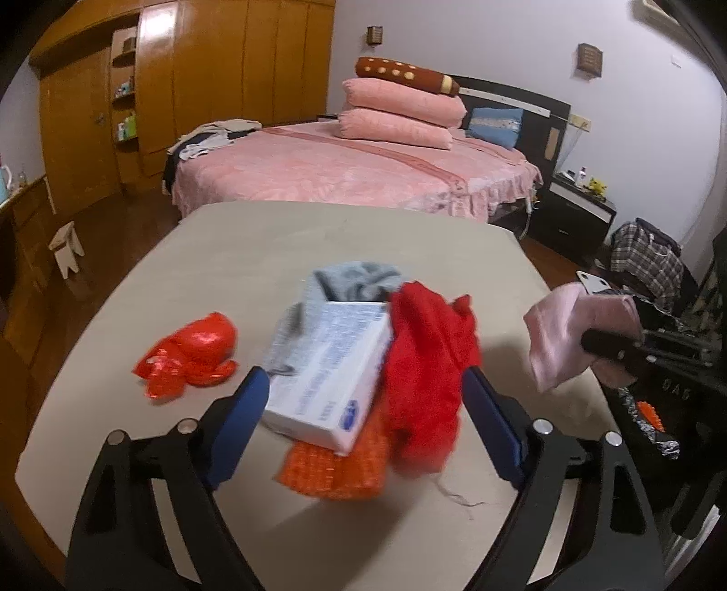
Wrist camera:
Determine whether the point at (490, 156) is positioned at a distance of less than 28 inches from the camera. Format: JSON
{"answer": false}

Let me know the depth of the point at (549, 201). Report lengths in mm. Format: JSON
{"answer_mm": 1443}

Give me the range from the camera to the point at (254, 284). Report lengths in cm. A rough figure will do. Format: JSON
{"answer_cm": 28}

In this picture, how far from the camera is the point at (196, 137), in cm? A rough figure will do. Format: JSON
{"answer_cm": 115}

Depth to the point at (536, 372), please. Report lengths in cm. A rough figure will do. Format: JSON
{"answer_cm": 17}

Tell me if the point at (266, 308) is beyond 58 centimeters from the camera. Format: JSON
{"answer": false}

